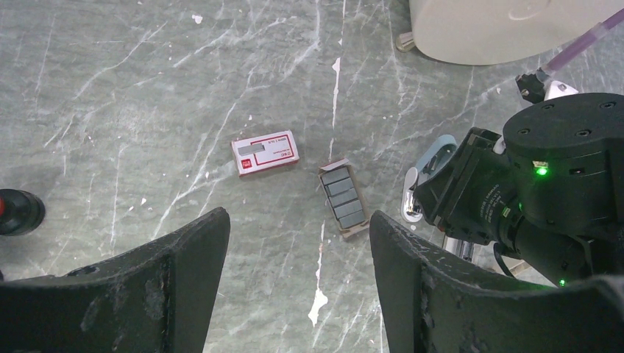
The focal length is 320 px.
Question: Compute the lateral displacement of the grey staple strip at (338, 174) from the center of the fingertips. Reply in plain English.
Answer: Something like 1.5 inches right.

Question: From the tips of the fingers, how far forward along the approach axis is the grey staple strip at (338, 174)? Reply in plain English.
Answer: 6.3 inches in the pointing direction.

